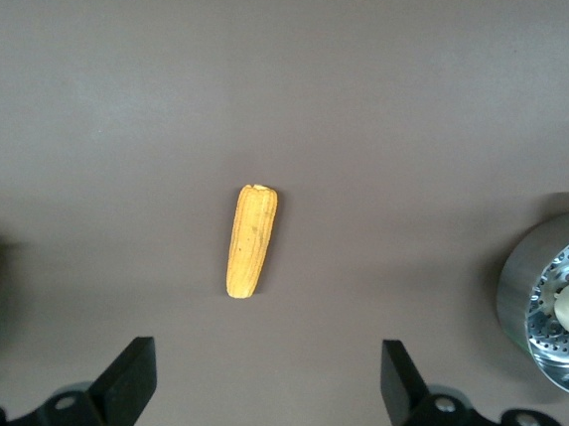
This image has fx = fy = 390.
**Question:** Teleop check — nudging the hand 500 mm forward, would it still be short of the corn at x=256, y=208?
(A) Yes
(B) No
**Answer:** B

**Question:** Which side of the fingers is the corn on, and how far over?
(A) 38 mm right
(B) 38 mm left
**Answer:** B

